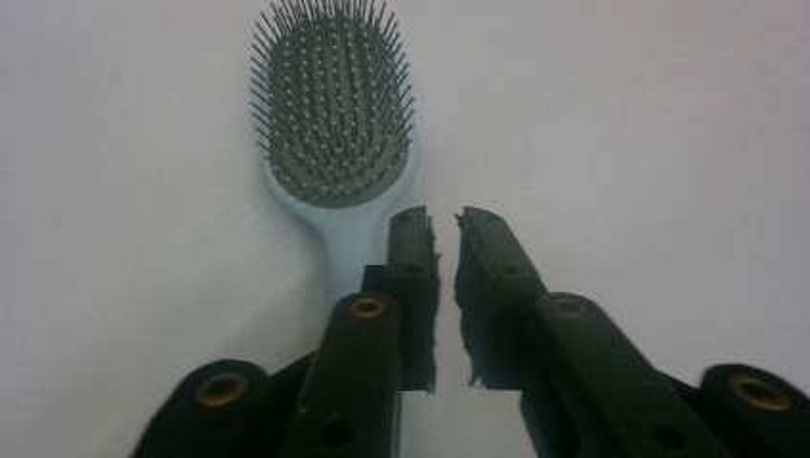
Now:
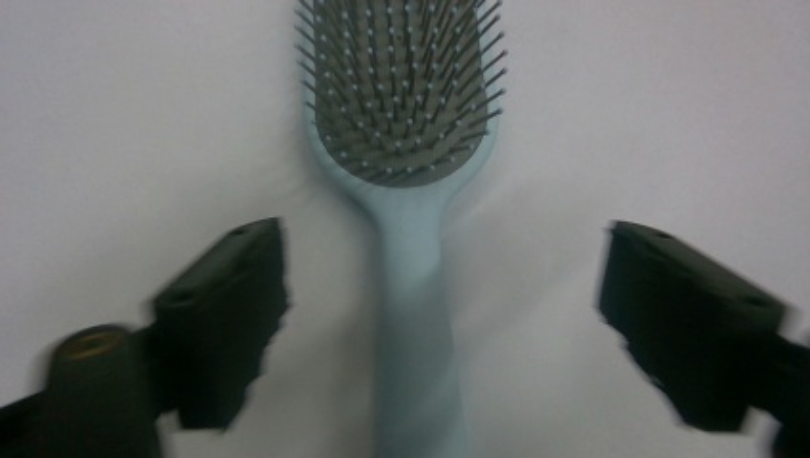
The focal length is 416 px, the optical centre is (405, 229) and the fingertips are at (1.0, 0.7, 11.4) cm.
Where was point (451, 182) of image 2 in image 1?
[382, 201]
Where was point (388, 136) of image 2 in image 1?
[327, 167]
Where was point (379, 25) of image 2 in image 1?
[314, 84]
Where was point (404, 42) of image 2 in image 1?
[333, 94]
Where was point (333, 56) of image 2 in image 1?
[279, 107]
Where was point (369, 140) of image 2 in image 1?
[312, 172]
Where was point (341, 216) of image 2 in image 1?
[295, 242]
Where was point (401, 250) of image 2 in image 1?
[343, 259]
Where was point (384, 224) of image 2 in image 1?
[328, 239]
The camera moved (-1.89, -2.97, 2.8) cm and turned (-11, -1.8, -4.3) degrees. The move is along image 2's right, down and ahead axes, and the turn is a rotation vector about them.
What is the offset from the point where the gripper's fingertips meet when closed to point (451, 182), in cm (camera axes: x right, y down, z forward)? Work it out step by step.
Same point in image 1: (382, 201)
Lens distortion: small
Corrected for the turn = (382, 201) rotated by (11, 1.8, 4.3) degrees = (400, 118)
Disparity in y = 118 - 182 = -64 px
Pixels from centre = 118 - 229 = -111 px
Depth = (focal length · move down - pixels from centre · move ahead) / disparity = (416 · (-2.97) - (-111) · 2.8) / (-64) = (-1235.52 - (-310.8)) / (-64) = -924.72 / (-64) = 14.4 cm
Right of the camera = (x - centre x) · depth / focal length = (451 - 405) · 14.4 / 416 = 1.6 cm
Down from the camera = (y - centre y) · depth / focal length = (182 - 229) · 14.4 / 416 = -1.6 cm
From the fingertips = (right, down, depth) - fingertips = (1.6, -1.6, 14.4) - (1.0, 0.7, 11.4) = (0.6, -2.3, 3.0) cm
Between the fingers? no
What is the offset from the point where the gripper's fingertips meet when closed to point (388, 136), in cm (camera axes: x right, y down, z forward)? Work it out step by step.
Same point in image 1: (327, 167)
Lens distortion: small
Corrected for the turn = (327, 167) rotated by (11, 1.8, 4.3) degrees = (345, 77)
Disparity in y = 77 - 136 = -59 px
Pixels from centre = 77 - 229 = -152 px
Depth = (focal length · move down - pixels from centre · move ahead) / disparity = (416 · (-2.97) - (-152) · 2.8) / (-59) = (-1235.52 - (-425.6)) / (-59) = -809.92 / (-59) = 13.7 cm
Right of the camera = (x - centre x) · depth / focal length = (388 - 405) · 13.7 / 416 = -0.6 cm
Down from the camera = (y - centre y) · depth / focal length = (136 - 229) · 13.7 / 416 = -3.1 cm
From the fingertips = (right, down, depth) - fingertips = (-0.6, -3.1, 13.7) - (1.0, 0.7, 11.4) = (-1.6, -3.8, 2.3) cm
Between the fingers? no
